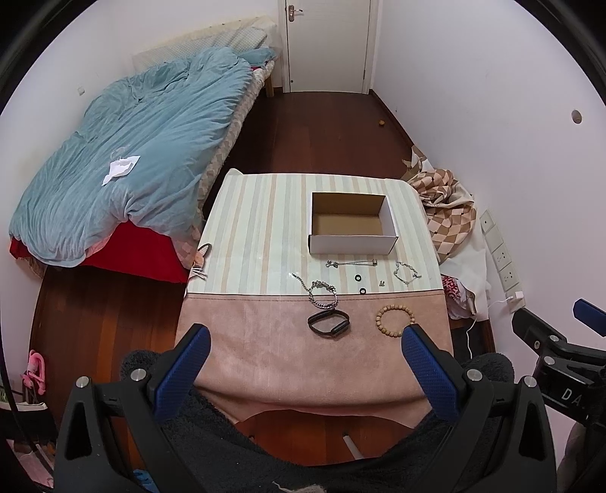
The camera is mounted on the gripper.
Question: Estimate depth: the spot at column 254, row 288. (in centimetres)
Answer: 46.3 cm.

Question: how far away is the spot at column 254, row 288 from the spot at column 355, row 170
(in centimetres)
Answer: 112.1 cm.

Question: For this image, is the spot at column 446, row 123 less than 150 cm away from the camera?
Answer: Yes.

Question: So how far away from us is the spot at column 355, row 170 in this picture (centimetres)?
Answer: 132.5 cm.

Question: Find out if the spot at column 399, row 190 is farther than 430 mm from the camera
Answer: Yes.

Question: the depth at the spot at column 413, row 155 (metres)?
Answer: 1.047 m.

